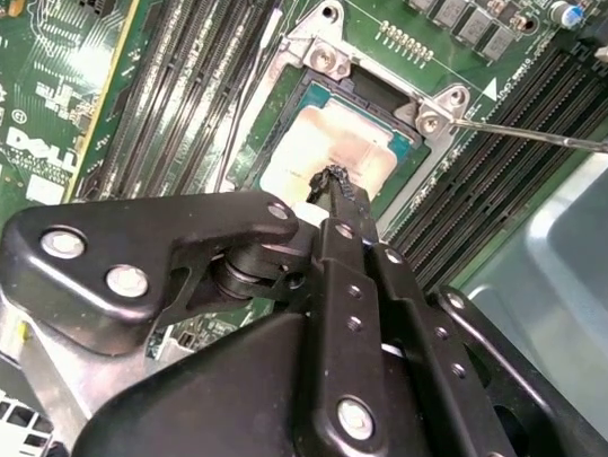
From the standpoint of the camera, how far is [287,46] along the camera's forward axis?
154 mm

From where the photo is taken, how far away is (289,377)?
75mm

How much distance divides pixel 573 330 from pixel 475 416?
0.11 metres

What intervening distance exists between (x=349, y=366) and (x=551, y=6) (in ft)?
0.49

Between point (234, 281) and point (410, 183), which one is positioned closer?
point (234, 281)

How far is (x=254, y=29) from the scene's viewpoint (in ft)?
0.50

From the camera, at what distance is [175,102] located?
0.16 m

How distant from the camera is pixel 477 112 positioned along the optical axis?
0.562 ft

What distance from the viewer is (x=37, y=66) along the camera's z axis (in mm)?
158

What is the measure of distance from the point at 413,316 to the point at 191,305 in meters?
0.05

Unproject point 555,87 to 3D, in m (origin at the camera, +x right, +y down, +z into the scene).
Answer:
(0.093, -0.052, 0.164)

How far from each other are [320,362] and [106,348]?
1.33 inches

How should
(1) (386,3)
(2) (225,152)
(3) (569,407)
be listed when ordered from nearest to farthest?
(3) (569,407)
(1) (386,3)
(2) (225,152)

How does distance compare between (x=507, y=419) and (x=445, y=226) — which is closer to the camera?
(x=507, y=419)

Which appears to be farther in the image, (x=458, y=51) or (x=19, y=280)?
(x=458, y=51)

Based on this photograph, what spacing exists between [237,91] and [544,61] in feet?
0.36

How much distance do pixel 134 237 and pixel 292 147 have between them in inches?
3.79

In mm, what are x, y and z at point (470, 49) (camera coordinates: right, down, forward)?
(60, -64, 159)

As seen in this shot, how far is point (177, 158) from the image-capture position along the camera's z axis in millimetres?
176

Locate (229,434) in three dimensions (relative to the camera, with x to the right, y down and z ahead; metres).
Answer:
(-0.010, 0.028, 0.060)

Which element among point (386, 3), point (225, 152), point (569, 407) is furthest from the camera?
point (225, 152)

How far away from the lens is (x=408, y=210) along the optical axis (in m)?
0.19

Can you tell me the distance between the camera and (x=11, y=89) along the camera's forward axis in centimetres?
16.2
